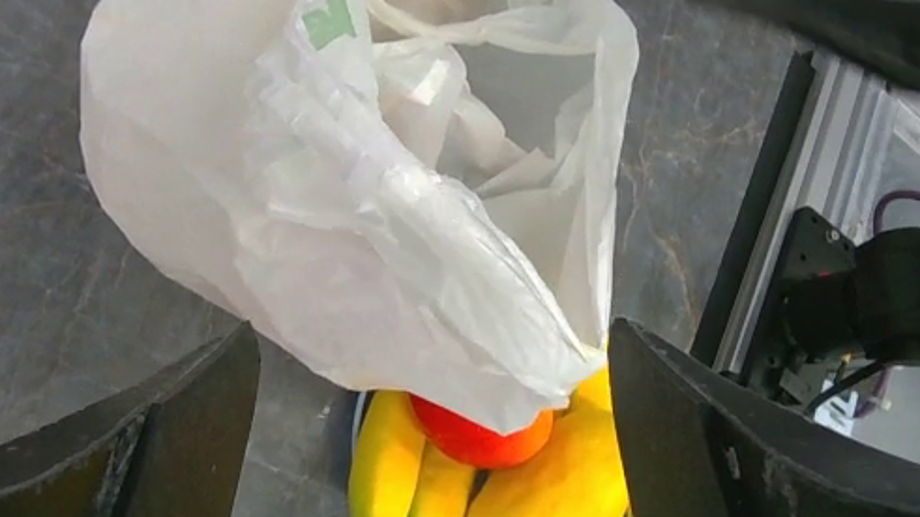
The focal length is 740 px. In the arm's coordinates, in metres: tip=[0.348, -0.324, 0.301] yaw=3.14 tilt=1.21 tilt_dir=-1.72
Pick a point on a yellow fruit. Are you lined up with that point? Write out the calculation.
Yellow fruit: at (388, 446)
Going straight down, the gripper lands at: (247, 428)
Offset right in the image ≈ 0.064 m
Offset up in the image ≈ -0.012 m
Image right, in the arm's axes = (cos(yaw), sin(yaw)) = (cos(3.14), sin(3.14)) = (-1.000, 0.002)
Image up, in the arm's axes = (-sin(yaw), cos(yaw)) = (-0.002, -1.000)
Move = offset right × image right + offset up × image up = 0.064 × (-1.000, 0.002) + (-0.012) × (-0.002, -1.000) = (-0.064, 0.012) m
Goal = tip + move = (0.348, -0.324) + (-0.064, 0.012) = (0.284, -0.312) m
Distance to move = √((-0.064)² + 0.012²) = 0.065 m
Lined up (within 0.02 m)? 0.065 ≥ 0.02, so no
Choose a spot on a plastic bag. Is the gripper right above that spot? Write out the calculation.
Plastic bag: at (360, 66)
Going straight down, the gripper lands at: (247, 428)
Offset right in the image ≈ 0.008 m
Offset up in the image ≈ 0.119 m
Image right, in the arm's axes = (cos(yaw), sin(yaw)) = (cos(3.14), sin(3.14)) = (-1.000, 0.002)
Image up, in the arm's axes = (-sin(yaw), cos(yaw)) = (-0.002, -1.000)
Move = offset right × image right + offset up × image up = 0.008 × (-1.000, 0.002) + 0.119 × (-0.002, -1.000) = (-0.008, -0.119) m
Goal = tip + move = (0.348, -0.324) + (-0.008, -0.119) = (0.340, -0.443) m
Distance to move = √((-0.008)² + (-0.119)²) = 0.119 m
Lined up (within 0.02 m)? 0.119 ≥ 0.02, so no
